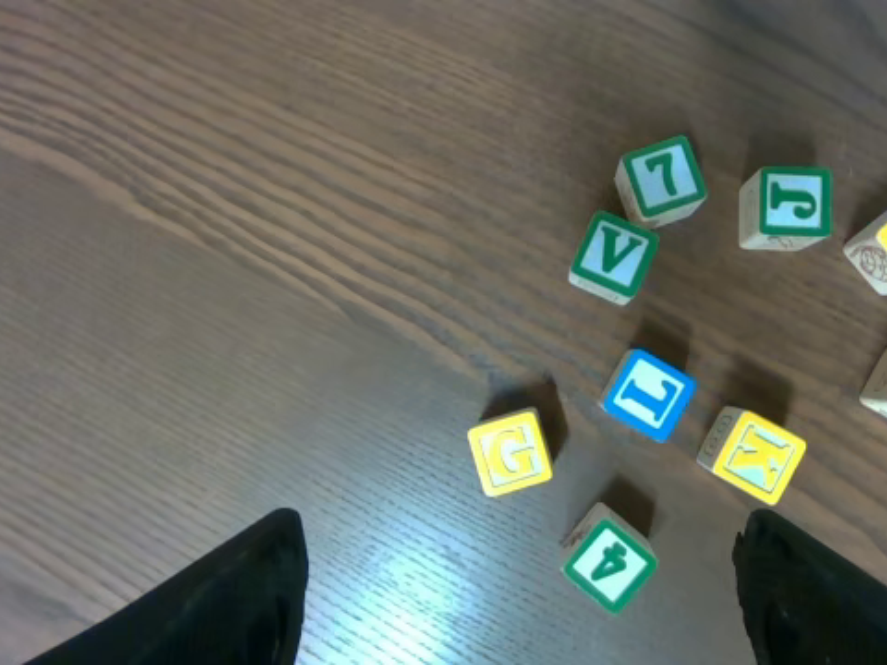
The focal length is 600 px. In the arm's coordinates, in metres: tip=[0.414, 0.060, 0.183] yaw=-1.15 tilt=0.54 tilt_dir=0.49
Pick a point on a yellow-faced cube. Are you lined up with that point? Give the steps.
Yellow-faced cube: at (509, 449)
Going straight down, the gripper lands at: (527, 445)
Error right in the picture ≈ -0.008 m
Error up in the picture ≈ -0.002 m
Picture right, in the arm's axes = (cos(yaw), sin(yaw)) = (cos(-1.15), sin(-1.15)) = (0.408, -0.913)
Picture up, in the arm's axes = (-sin(yaw), cos(yaw)) = (0.913, 0.408)
Move = error right × picture right + error up × picture up = -0.008 × (0.408, -0.913) + (-0.002) × (0.913, 0.408) = (-0.005, 0.006) m
Target = tip + move = (0.414, 0.060) + (-0.005, 0.006) = (0.409, 0.066) m
Distance to move = √((-0.005)² + 0.006²) = 0.008 m
Lined up (within 0.02 m)? 0.008 < 0.02, so yes
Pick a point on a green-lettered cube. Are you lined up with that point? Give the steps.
Green-lettered cube: at (784, 200)
Going straight down, the gripper lands at: (527, 445)
Error right in the picture ≈ 0.108 m
Error up in the picture ≈ 0.105 m
Picture right, in the arm's axes = (cos(yaw), sin(yaw)) = (cos(-1.15), sin(-1.15)) = (0.408, -0.913)
Picture up, in the arm's axes = (-sin(yaw), cos(yaw)) = (0.913, 0.408)
Move = error right × picture right + error up × picture up = 0.108 × (0.408, -0.913) + 0.105 × (0.913, 0.408) = (0.140, -0.056) m
Target = tip + move = (0.414, 0.060) + (0.140, -0.056) = (0.554, 0.004) m
Distance to move = √(0.140² + (-0.056)²) = 0.151 m
Lined up (within 0.02 m)? 0.151 ≥ 0.02, so no
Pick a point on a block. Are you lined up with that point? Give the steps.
Block: at (753, 453)
Going straight down, the gripper lands at: (527, 445)
Error right in the picture ≈ 0.094 m
Error up in the picture ≈ -0.003 m
Picture right, in the arm's axes = (cos(yaw), sin(yaw)) = (cos(-1.15), sin(-1.15)) = (0.408, -0.913)
Picture up, in the arm's axes = (-sin(yaw), cos(yaw)) = (0.913, 0.408)
Move = error right × picture right + error up × picture up = 0.094 × (0.408, -0.913) + (-0.003) × (0.913, 0.408) = (0.036, -0.087) m
Target = tip + move = (0.414, 0.060) + (0.036, -0.087) = (0.450, -0.027) m
Distance to move = √(0.036² + (-0.087)²) = 0.094 m
Lined up (within 0.02 m)? 0.094 ≥ 0.02, so no
